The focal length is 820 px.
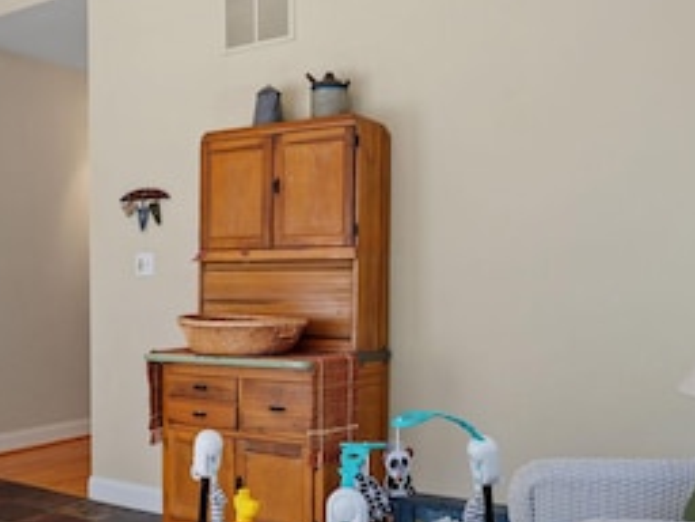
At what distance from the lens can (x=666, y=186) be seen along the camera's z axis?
3258 mm

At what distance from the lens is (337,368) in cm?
331

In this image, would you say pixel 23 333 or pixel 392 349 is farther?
pixel 23 333

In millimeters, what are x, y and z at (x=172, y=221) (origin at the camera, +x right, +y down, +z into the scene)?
(-907, -199, 4140)

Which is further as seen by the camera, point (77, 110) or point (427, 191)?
point (77, 110)

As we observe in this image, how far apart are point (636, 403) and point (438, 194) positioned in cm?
111

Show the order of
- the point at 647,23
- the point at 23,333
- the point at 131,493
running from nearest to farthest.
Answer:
the point at 647,23 < the point at 131,493 < the point at 23,333

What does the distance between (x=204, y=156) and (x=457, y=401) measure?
155 centimetres

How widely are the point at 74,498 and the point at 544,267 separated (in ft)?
8.92

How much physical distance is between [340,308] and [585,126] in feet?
3.76

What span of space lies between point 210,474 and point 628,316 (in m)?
1.96

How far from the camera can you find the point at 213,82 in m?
4.07

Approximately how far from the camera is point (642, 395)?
3257 mm

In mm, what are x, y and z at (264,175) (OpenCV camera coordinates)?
(-380, -368, 3629)

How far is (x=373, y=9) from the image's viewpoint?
148 inches

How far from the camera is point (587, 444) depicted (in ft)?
10.9

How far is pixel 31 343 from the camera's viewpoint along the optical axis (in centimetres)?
561

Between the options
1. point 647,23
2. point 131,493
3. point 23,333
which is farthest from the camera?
point 23,333

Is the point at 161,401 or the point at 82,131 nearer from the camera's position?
the point at 161,401

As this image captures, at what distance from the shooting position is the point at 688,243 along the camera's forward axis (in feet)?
10.6

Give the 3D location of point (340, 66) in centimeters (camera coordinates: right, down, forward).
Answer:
(-6, -86, 381)

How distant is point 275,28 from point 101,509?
2.58 m

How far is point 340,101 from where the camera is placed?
12.0ft
